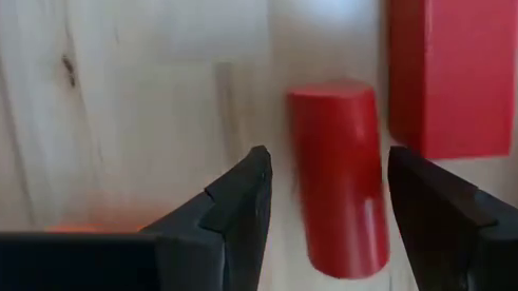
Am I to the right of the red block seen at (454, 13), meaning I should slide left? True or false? False.
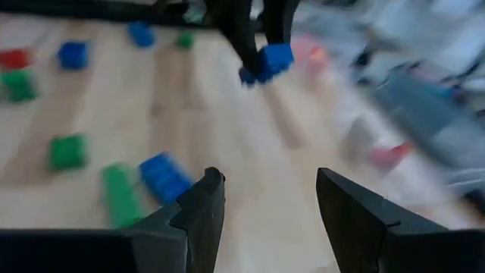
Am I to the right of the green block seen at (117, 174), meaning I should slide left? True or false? True.
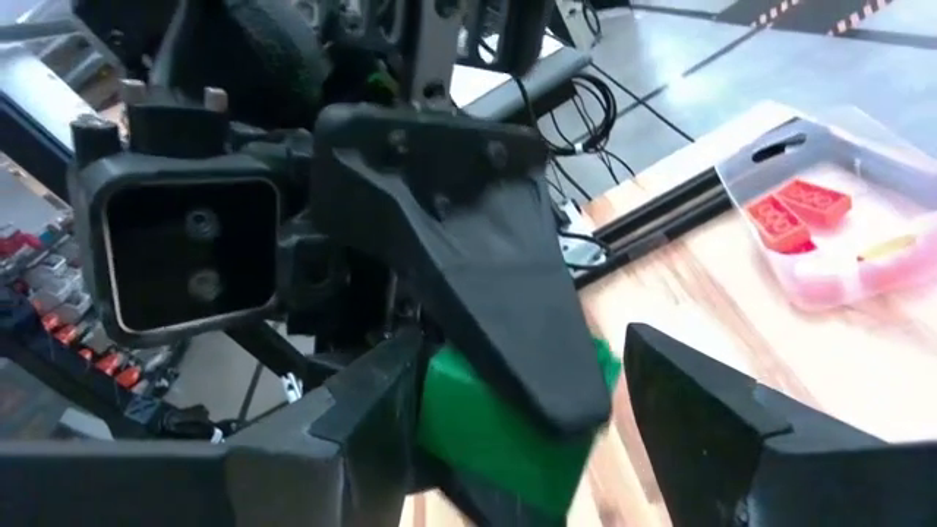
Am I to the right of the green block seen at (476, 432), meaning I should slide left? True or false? True.
